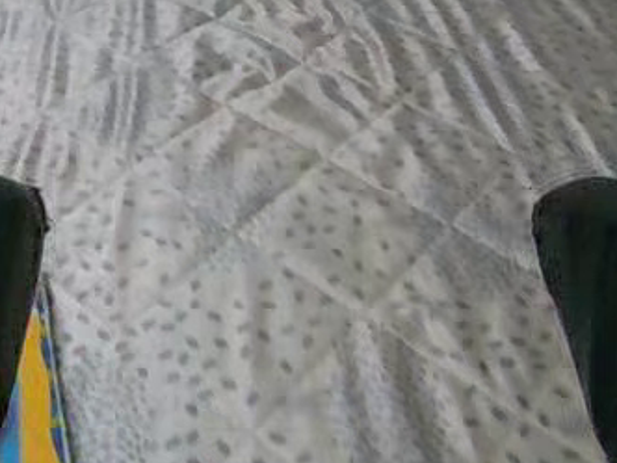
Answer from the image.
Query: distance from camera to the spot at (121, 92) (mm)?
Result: 569
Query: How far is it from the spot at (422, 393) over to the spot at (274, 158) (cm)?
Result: 19.6
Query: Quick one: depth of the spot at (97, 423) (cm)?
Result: 38.9
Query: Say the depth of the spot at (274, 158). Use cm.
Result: 53.3
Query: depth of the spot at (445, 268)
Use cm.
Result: 47.7
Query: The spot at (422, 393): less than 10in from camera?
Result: No.
